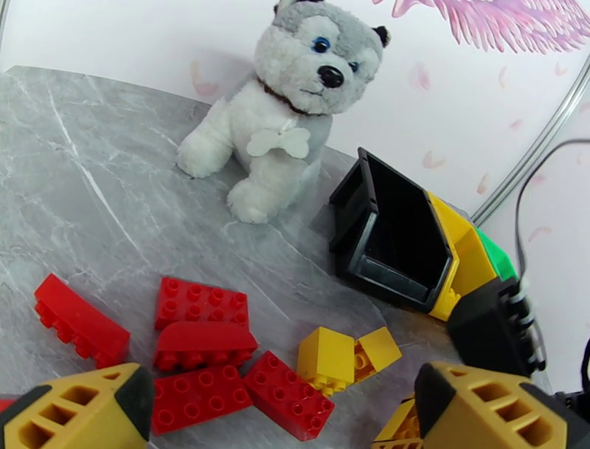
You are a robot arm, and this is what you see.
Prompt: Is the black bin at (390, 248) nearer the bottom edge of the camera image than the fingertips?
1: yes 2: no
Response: 2

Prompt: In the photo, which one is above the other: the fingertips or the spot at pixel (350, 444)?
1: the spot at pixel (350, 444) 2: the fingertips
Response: 2

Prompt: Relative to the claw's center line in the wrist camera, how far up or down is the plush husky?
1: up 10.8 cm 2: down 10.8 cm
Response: 1

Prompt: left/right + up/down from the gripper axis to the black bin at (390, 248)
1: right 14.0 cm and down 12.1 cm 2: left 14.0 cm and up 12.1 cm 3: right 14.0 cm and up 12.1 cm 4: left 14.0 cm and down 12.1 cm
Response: 1

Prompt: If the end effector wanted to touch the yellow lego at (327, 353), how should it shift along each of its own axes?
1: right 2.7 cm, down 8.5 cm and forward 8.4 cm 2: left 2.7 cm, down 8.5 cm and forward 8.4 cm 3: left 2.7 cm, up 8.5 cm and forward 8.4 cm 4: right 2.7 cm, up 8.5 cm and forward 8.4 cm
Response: 1

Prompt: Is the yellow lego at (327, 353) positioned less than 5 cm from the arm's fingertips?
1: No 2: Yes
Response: 1

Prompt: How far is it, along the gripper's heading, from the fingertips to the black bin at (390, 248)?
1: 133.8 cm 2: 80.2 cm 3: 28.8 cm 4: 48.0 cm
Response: 3

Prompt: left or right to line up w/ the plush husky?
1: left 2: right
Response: 2

